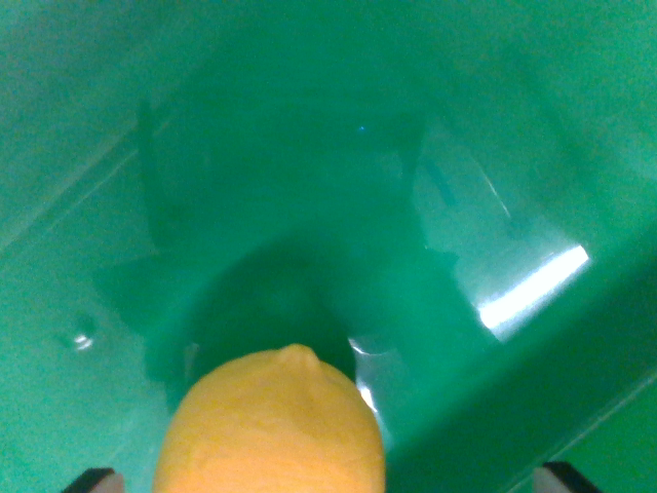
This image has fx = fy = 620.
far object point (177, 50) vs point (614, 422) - point (614, 422)
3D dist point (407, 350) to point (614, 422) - 6 centimetres
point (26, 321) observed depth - 16 centimetres
